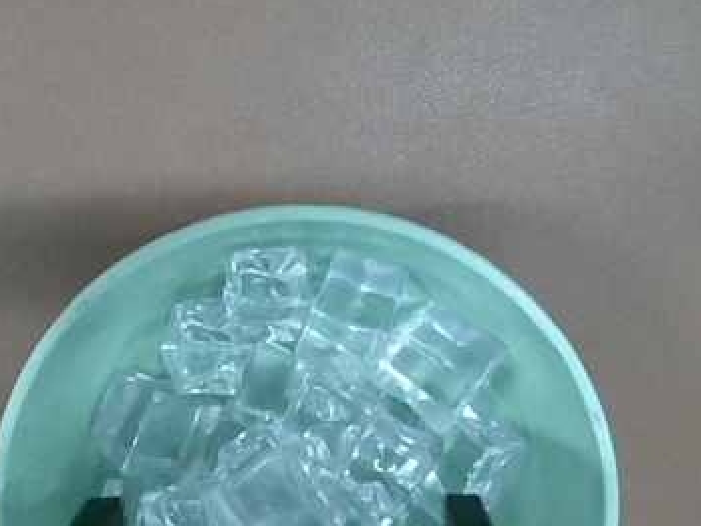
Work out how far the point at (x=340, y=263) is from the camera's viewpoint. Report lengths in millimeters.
177
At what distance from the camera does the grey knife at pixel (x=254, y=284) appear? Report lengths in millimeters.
Not in view
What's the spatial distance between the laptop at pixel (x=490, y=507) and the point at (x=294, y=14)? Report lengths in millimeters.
Not in the image
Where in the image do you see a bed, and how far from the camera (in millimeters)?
Not in this picture
